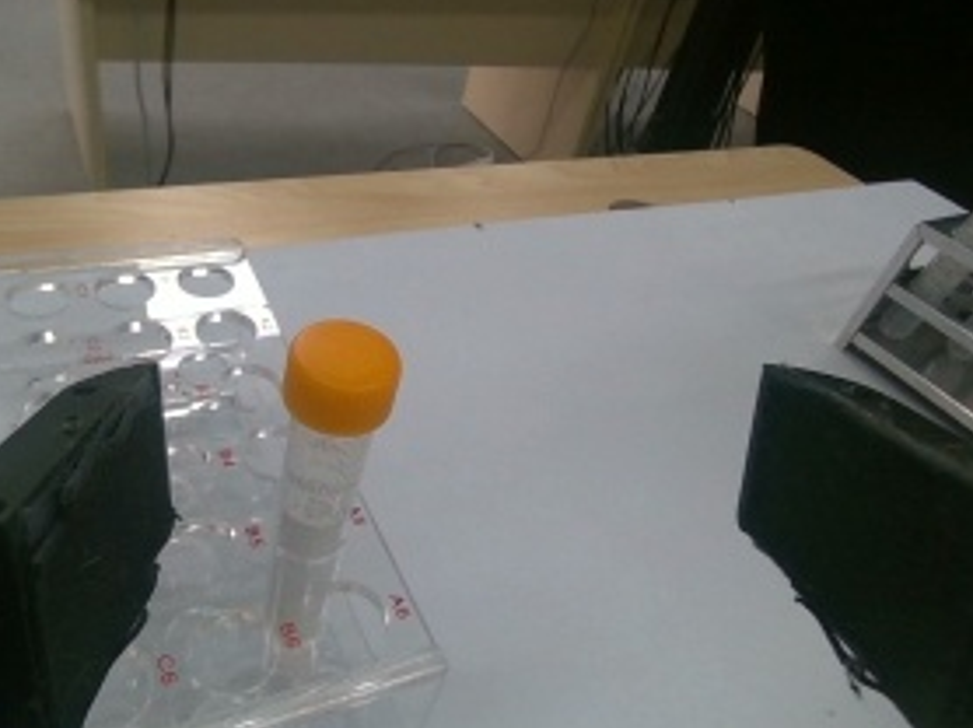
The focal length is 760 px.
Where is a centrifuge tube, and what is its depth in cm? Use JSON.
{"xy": [344, 369], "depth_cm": 13.5}
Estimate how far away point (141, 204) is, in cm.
42.7
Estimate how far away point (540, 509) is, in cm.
28.0
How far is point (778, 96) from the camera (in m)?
1.38
